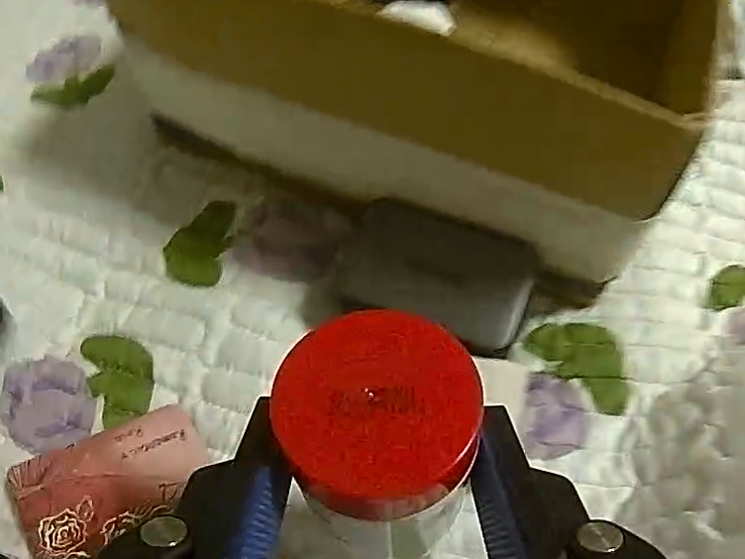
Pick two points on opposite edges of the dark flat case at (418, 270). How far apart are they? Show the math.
Real span ≈ 6.8 cm
Opposite edges: (340, 244), (527, 307)
Span in the image = √((527 − 340)² + (307 − 244)²) = 197 px
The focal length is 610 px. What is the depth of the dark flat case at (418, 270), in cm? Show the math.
Depth = focal length × real span / span in the image = 610 × 6.8 / 197 = 21.1 cm
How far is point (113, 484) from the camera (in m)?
0.177
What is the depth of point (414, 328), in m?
0.109
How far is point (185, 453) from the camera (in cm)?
18.9
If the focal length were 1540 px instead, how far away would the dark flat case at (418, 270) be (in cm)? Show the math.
Depth = focal length × real span / span in the image = 1540 × 6.8 / 197 = 53.2 cm
